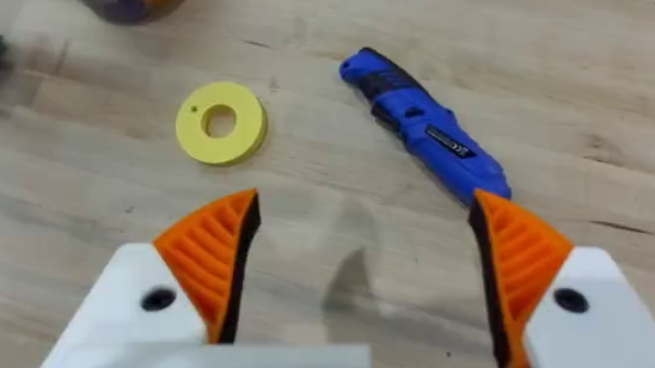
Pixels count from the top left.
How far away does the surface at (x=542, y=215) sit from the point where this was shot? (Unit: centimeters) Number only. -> 40.9
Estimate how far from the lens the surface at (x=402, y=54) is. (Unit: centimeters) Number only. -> 46.7
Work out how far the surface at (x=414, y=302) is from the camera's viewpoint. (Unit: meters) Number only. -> 0.403
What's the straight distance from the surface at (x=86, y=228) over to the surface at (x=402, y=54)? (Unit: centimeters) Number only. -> 37.3
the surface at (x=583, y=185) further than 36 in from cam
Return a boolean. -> False
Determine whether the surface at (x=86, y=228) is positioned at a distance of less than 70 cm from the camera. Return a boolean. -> True
